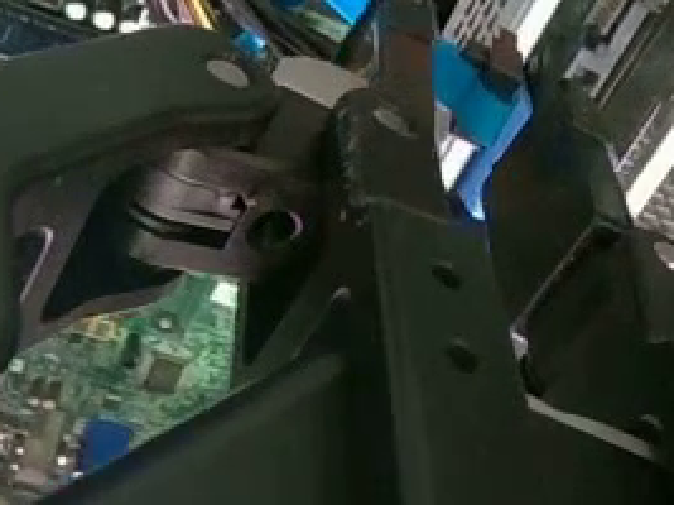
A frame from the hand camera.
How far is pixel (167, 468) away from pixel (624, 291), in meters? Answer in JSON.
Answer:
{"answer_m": 0.065}
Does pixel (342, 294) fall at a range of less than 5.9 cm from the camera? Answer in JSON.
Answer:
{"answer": false}
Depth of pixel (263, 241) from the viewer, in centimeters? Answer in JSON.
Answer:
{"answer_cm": 11.8}
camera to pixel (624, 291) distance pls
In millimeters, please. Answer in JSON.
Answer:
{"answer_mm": 118}
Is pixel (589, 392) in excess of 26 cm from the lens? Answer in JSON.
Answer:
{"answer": false}
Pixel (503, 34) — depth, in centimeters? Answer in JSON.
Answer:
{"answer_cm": 16.4}
